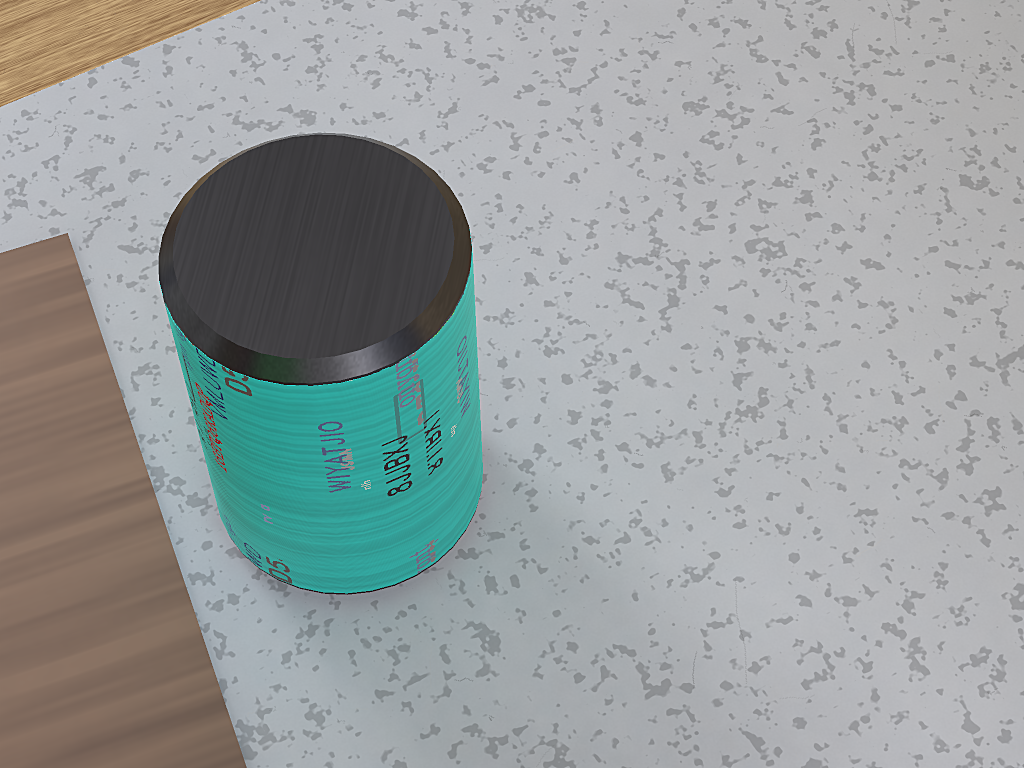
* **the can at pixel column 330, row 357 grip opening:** 7 centimeters
